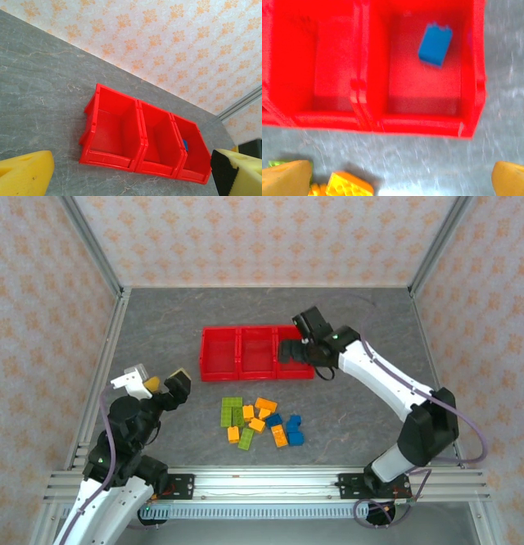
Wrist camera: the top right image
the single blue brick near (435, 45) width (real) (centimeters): 3
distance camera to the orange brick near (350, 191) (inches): 10
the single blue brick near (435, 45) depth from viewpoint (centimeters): 21
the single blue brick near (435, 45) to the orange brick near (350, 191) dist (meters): 0.22
